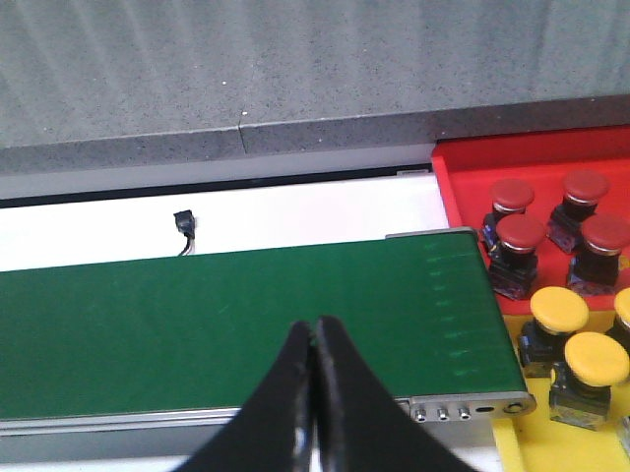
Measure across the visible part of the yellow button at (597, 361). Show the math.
Actual size ≈ 3.6 cm
Edges: (597, 332), (597, 385)
Apparent size = 385 - 332 = 53 px
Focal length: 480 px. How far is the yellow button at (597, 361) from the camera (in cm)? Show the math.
Distance = focal length * actual size / apparent size = 480 * 3.6 / 53 = 32.6 cm
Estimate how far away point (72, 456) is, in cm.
38.8
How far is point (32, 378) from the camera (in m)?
0.373
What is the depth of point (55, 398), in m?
0.358
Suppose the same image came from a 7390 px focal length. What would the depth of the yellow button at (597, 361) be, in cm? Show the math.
Distance = focal length * actual size / apparent size = 7390 * 3.6 / 53 = 502.0 cm
